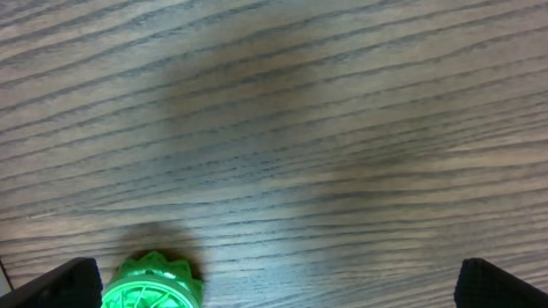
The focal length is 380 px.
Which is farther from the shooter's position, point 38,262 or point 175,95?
point 38,262

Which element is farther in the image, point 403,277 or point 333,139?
point 403,277

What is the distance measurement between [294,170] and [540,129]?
0.406 feet

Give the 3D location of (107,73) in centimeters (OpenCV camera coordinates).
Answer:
(-7.5, -3.6, 16.6)

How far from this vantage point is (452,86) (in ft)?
0.576

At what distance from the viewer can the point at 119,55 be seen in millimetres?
164

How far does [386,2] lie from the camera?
16.1cm

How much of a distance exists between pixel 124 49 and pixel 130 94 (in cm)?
2.0

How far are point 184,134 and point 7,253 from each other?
4.57 inches

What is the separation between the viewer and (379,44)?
167 mm

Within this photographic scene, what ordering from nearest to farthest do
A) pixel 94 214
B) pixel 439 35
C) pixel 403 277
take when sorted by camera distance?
pixel 439 35 → pixel 94 214 → pixel 403 277

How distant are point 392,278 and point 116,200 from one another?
154 mm

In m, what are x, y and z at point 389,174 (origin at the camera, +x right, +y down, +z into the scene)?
(0.058, 0.010, 0.190)

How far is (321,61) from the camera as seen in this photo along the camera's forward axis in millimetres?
169

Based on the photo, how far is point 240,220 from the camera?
0.642ft

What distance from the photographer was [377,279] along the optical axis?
8.38 inches

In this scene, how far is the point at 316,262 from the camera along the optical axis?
0.207 metres

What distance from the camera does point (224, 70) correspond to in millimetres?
168

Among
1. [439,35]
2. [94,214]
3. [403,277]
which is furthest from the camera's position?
[403,277]

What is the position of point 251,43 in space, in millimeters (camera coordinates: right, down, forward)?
(-10, -49, 165)

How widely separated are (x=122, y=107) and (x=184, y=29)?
0.151 ft

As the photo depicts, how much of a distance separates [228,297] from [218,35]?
0.462 feet

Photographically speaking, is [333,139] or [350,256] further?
[350,256]
